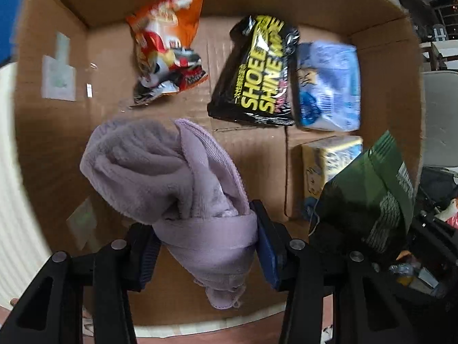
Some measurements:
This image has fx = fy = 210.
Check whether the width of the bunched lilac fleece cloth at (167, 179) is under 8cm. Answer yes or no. yes
